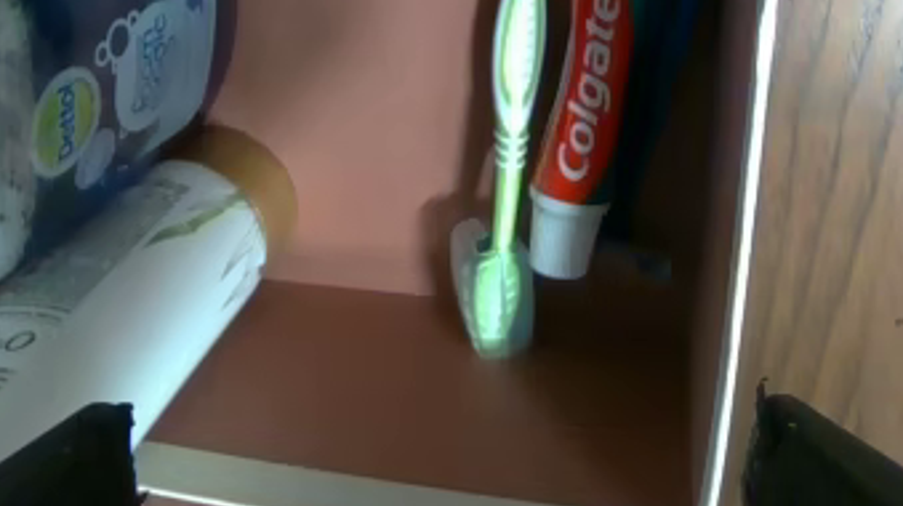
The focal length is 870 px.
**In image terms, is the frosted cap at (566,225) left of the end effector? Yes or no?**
No.

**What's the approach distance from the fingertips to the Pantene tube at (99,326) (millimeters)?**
The forward distance from the fingertips along the approach axis to the Pantene tube at (99,326) is 75 mm.

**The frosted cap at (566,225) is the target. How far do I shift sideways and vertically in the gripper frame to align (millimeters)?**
Aligning the claw with the frosted cap at (566,225) in the gripper's frame takes 37 mm to the right and 45 mm down.

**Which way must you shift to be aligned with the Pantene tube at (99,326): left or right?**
Compared with the jaws, the Pantene tube at (99,326) is off to the left.

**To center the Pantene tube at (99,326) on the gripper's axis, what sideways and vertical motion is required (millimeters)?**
To center the Pantene tube at (99,326) on the tool axis, the gripper moves 68 mm to the left and 44 mm down.

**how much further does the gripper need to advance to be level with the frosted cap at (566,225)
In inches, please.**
The axial distance from the jaws to the frosted cap at (566,225) is 4.6 in.

